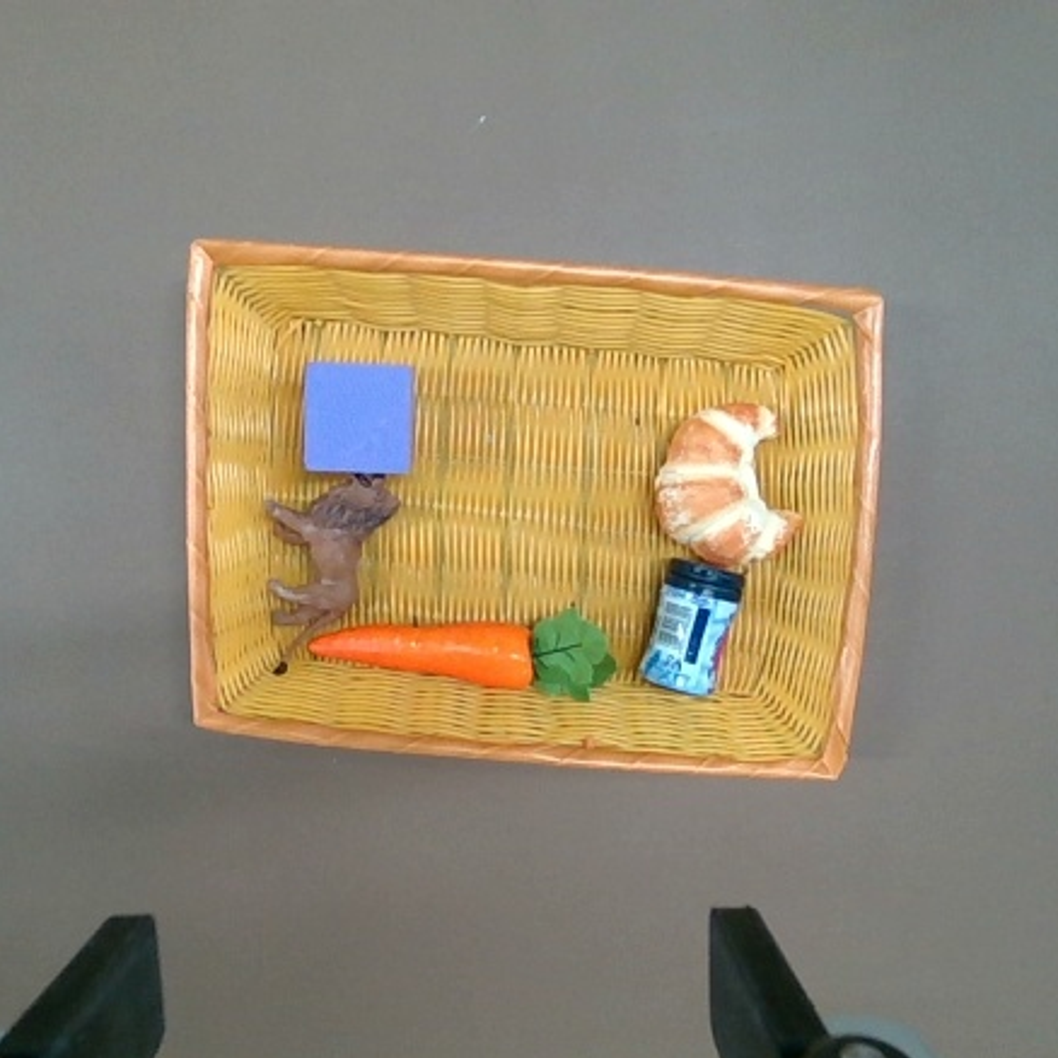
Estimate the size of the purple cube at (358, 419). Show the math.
Real span ≈ 6.0 cm
Opposite edges: (358, 363), (358, 472)
Apparent span = 472 - 363 = 109 px
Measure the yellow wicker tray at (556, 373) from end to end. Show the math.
Real span ≈ 38.9 cm
Opposite edges: (190, 487), (870, 537)
Apparent span = √((870 - 190)² + (537 - 487)²) = 682 px
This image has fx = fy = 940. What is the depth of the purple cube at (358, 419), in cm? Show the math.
Distance = focal length · real span / apparent span = 940 · 6.0 / 109 = 51.7 cm
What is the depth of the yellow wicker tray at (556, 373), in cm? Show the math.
Distance = focal length · real span / apparent span = 940 · 38.9 / 682 = 53.6 cm
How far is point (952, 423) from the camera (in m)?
0.58
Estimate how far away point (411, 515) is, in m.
0.59
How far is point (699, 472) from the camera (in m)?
0.55
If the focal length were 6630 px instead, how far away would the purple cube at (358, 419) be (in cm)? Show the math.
Distance = focal length · real span / apparent span = 6630 · 6.0 / 109 = 365.0 cm
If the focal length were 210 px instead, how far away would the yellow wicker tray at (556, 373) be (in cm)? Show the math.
Distance = focal length · real span / apparent span = 210 · 38.9 / 682 = 12.0 cm
